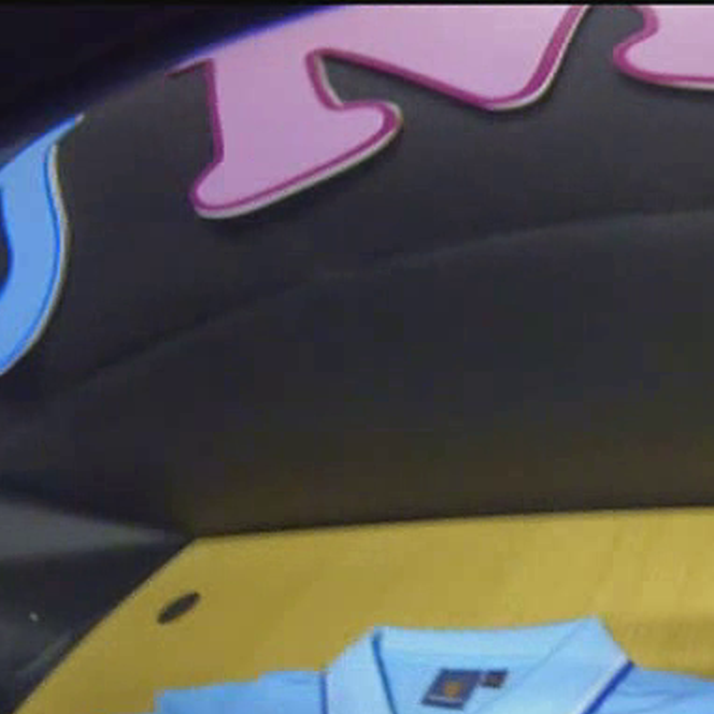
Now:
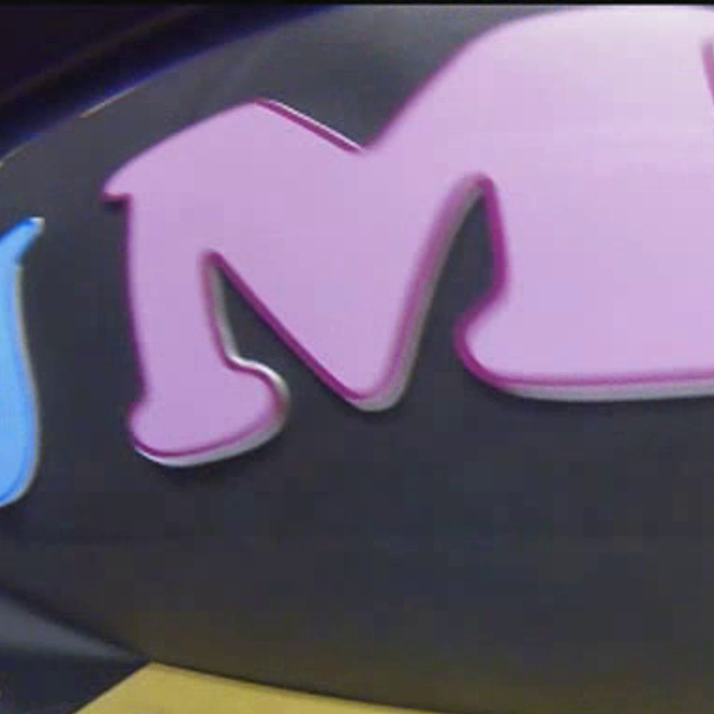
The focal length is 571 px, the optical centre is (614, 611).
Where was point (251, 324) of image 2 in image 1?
[363, 78]
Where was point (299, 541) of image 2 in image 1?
[390, 289]
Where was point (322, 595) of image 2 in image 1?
[414, 359]
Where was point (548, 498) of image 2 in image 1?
out of view
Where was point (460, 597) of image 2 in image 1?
[600, 322]
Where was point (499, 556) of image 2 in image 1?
[654, 260]
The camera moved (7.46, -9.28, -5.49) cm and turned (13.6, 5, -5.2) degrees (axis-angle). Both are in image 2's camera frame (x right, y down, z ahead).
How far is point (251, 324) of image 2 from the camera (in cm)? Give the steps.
Same point in image 1: (363, 78)
Lens distortion: too large to triangulate
Depth ≈ 18.6 cm
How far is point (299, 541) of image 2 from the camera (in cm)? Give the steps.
Same point in image 1: (390, 289)
Lens distortion: too large to triangulate
Depth ≈ 31.1 cm
